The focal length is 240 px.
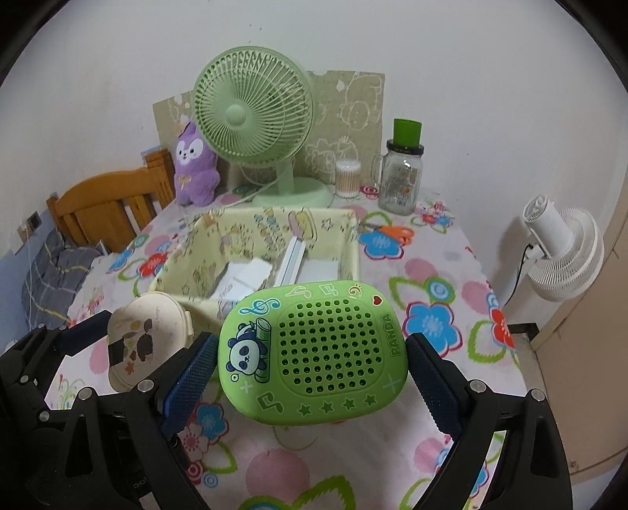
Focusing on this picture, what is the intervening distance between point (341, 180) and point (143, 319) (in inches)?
17.80

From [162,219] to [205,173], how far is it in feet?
0.507

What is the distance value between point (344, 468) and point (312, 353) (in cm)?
15.0

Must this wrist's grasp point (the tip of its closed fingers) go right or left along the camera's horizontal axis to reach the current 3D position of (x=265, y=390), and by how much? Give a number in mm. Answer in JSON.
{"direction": "left", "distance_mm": 21}

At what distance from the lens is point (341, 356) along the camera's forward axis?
0.343ft

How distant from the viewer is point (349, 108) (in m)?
0.445

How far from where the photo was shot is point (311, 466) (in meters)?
0.162

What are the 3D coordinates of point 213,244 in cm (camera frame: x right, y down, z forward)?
(-13.3, -3.2, 30.8)

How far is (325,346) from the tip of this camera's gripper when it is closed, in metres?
0.022

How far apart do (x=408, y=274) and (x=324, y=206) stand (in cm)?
22.8

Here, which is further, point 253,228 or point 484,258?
point 484,258

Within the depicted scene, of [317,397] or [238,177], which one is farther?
[238,177]

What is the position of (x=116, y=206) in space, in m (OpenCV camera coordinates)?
(-0.706, -0.225, 0.640)

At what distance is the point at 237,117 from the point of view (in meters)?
0.291

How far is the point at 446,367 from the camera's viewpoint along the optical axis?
78 mm

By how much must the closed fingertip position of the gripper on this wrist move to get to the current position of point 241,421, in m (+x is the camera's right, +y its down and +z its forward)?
(-0.069, 0.112, 0.065)

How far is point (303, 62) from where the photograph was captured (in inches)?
14.89

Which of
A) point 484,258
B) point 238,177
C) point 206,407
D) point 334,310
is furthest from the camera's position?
point 484,258

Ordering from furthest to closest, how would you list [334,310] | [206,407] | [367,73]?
[367,73] → [206,407] → [334,310]

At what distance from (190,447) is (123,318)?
5.70 inches

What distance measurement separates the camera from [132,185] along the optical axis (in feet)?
1.889

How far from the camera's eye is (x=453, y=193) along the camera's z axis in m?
0.537

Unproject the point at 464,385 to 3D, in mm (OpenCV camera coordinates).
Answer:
(54, 41, 66)

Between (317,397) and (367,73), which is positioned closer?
(317,397)

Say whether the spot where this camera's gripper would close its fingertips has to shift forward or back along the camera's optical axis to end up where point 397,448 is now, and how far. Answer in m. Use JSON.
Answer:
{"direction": "forward", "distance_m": 0.037}

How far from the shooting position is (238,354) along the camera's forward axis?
0.343 feet

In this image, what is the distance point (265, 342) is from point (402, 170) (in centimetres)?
40.0
